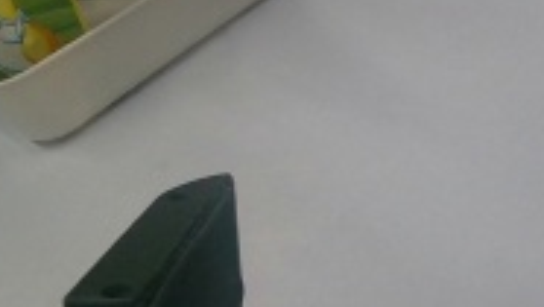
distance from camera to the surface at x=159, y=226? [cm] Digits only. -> 8.7
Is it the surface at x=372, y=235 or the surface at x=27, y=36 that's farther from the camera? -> surface at x=27, y=36
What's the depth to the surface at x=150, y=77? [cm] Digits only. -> 41.5
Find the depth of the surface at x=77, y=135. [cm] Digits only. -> 39.5
